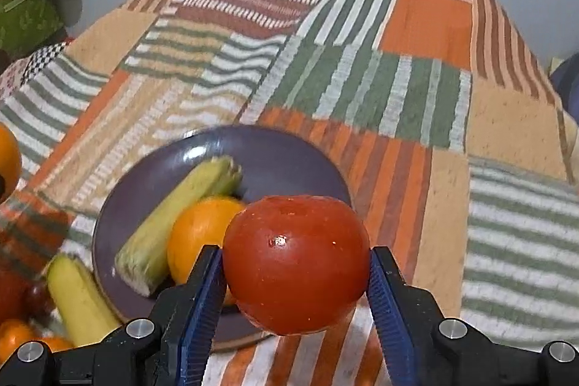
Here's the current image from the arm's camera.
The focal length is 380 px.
Input: From the camera's view, to catch the plated orange near (197, 234) before it topples sideways into the tomato near (296, 263), put the support on its right or left side?
Output: Right
Input: If the plated orange near (197, 234) were moved to the other side of the tomato near (296, 263), which way would it travel in the picture, right or left?
Output: Right
Input: Using a camera frame where z increases straight out from the lens, is the z value of the plated orange near (197, 234) larger than that of the tomato near (296, 263)?
Output: Yes
